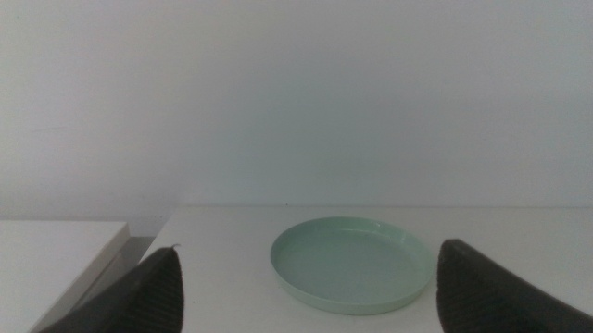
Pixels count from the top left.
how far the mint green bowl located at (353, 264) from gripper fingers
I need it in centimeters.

Right now, the mint green bowl located at (353, 264) is 39.6 cm from the gripper tips.

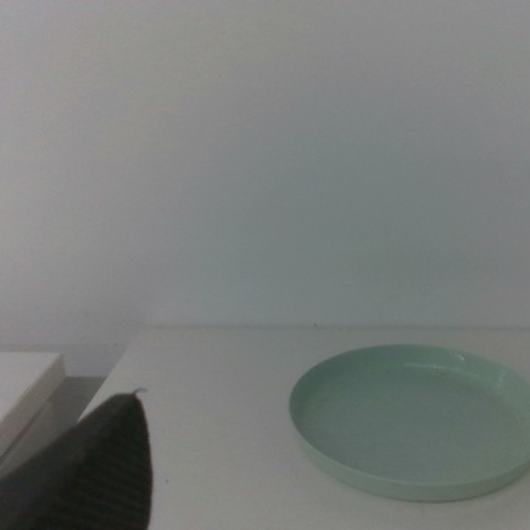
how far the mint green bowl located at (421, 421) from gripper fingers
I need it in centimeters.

Right now, the mint green bowl located at (421, 421) is 39.4 cm from the gripper tips.

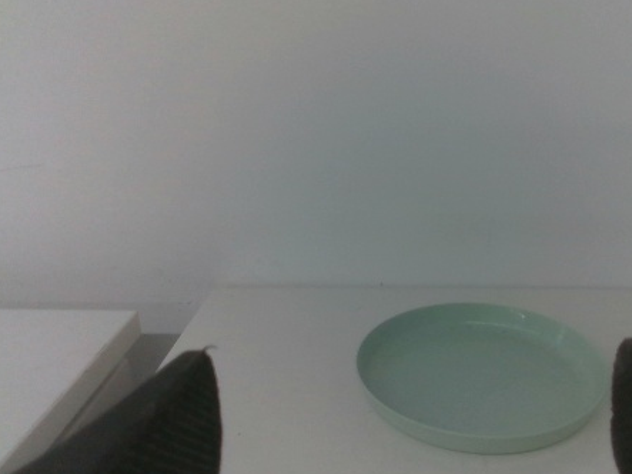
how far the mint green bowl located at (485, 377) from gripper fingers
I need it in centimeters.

Right now, the mint green bowl located at (485, 377) is 39.5 cm from the gripper tips.

